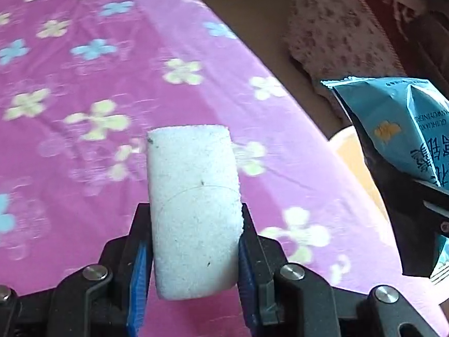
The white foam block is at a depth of 0.10 metres.
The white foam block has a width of 0.03 metres.
